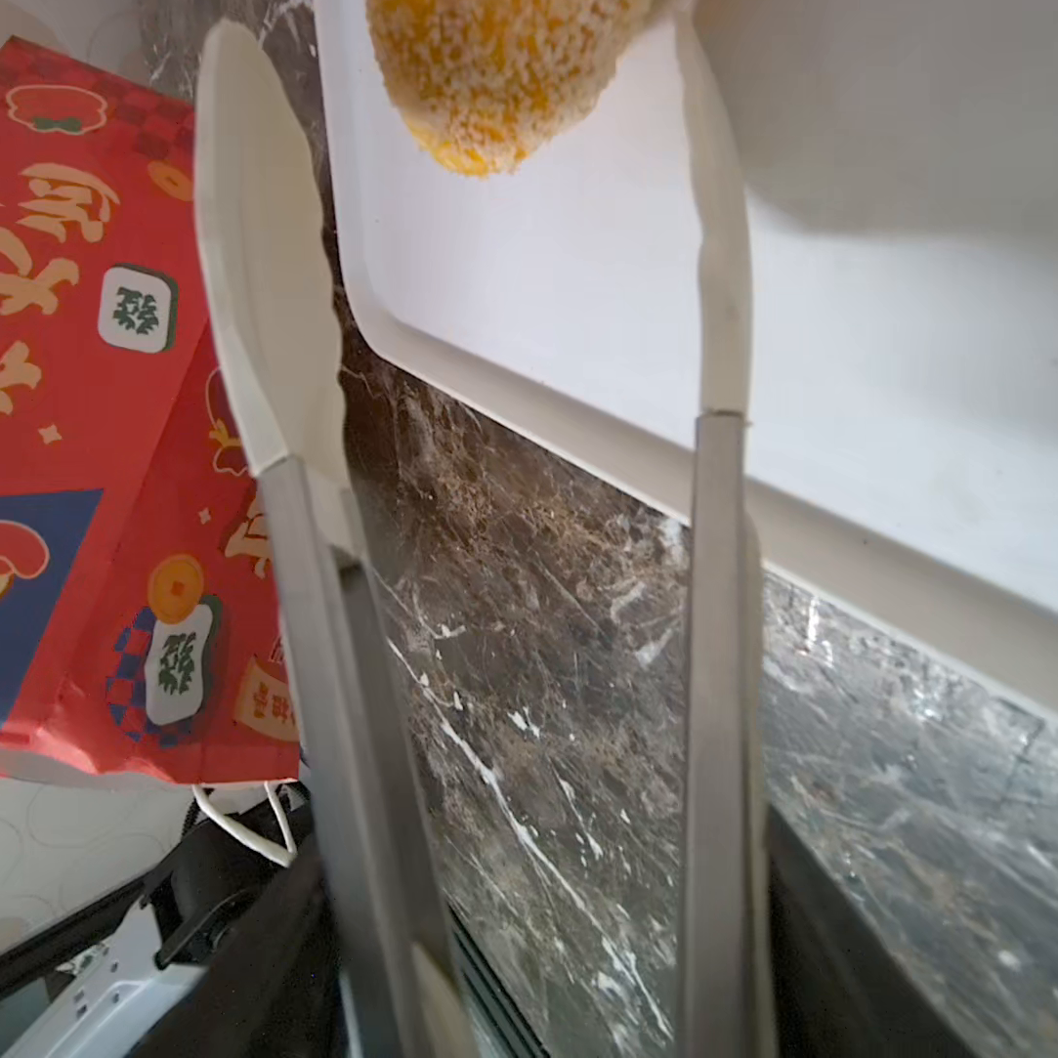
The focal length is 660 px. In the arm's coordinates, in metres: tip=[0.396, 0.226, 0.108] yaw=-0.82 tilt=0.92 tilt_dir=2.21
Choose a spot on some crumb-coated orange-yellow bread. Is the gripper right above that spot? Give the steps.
Crumb-coated orange-yellow bread: pixel (497, 19)
Going straight down, the gripper lands at: (866, 610)
Error right in the image ≈ -0.052 m
Error up in the image ≈ 0.107 m
Image right, in the arm's axes = (cos(yaw), sin(yaw)) = (cos(-0.82), sin(-0.82)) = (0.682, -0.731)
Image up, in the arm's axes = (-sin(yaw), cos(yaw)) = (0.731, 0.682)
Move = error right × image right + error up × image up = -0.052 × (0.682, -0.731) + 0.107 × (0.731, 0.682) = (0.043, 0.111) m
New position = tip + move = (0.396, 0.226) + (0.043, 0.111) = (0.439, 0.337) m
Distance to move = √(0.043² + 0.111²) = 0.119 m
Lined up (within 0.02 m)? 0.119 ≥ 0.02, so no
